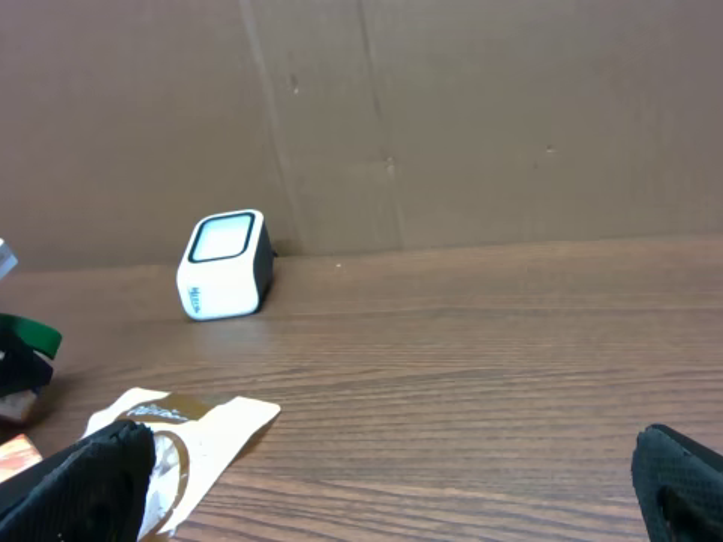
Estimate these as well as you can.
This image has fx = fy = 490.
### Give me the range from the camera to the spot at 369,112. Roughly is fine.
About 59 centimetres

### I'd like to know how much farther the spot at 243,193 is than the spot at 386,80 from where the camera is. Roughly is fine.
About 13 centimetres

### Q: distance between the spot at 125,252 and the spot at 369,112? Roughly is fine.
About 48 centimetres

